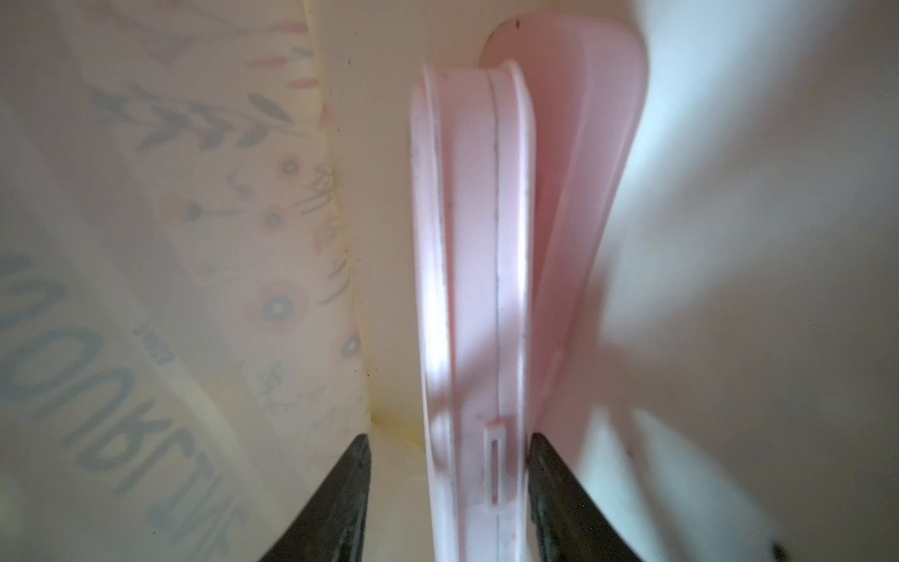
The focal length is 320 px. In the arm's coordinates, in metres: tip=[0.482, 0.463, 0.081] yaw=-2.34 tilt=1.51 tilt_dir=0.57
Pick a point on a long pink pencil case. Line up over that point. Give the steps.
Long pink pencil case: at (507, 239)
Going straight down, the gripper lands at: (633, 448)
Offset right in the picture ~ 0.012 m (as if seen from straight overhead; perspective puts the point's pixel left of the landing spot)
Offset up in the picture ~ 0.063 m
Picture right, in the arm's axes = (cos(yaw), sin(yaw)) = (cos(-2.34), sin(-2.34)) = (-0.696, -0.718)
Picture up, in the arm's axes = (-sin(yaw), cos(yaw)) = (0.718, -0.696)
Move = offset right * picture right + offset up * picture up = 0.012 * (-0.696, -0.718) + 0.063 * (0.718, -0.696) = (0.037, -0.052) m
New position = tip + move = (0.482, 0.463) + (0.037, -0.052) = (0.519, 0.411) m
Length of the move = sqrt(0.037**2 + (-0.052)**2) = 0.064 m
Lined up before the move (within 0.02 m)? 0.064 >= 0.02, so no
